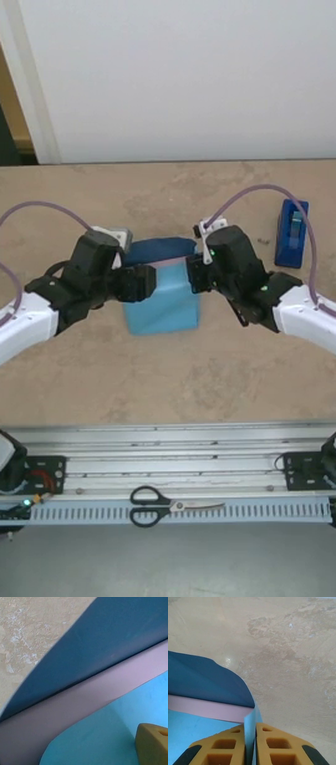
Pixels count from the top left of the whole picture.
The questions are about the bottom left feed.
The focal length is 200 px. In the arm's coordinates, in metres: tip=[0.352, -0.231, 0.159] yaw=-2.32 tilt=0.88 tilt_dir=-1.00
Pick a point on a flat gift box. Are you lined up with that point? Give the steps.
Flat gift box: at (102, 687)
Spot straight below the gripper: (60, 734)
Gap right in the picture: about 0.021 m
Gap up in the picture: about 0.022 m
Picture right, in the arm's axes = (cos(yaw), sin(yaw)) = (cos(-2.32), sin(-2.32)) = (-0.681, -0.732)
Picture up, in the arm's axes = (-sin(yaw), cos(yaw)) = (0.732, -0.681)
Move = gap right * picture right + gap up * picture up = 0.021 * (-0.681, -0.732) + 0.022 * (0.732, -0.681) = (0.002, -0.030) m
New position = tip + move = (0.352, -0.231) + (0.002, -0.030) = (0.354, -0.261) m
Distance to move = sqrt(0.002^2 + (-0.030)^2) = 0.030 m
Lined up (within 0.02 m)? 0.030 >= 0.02, so no
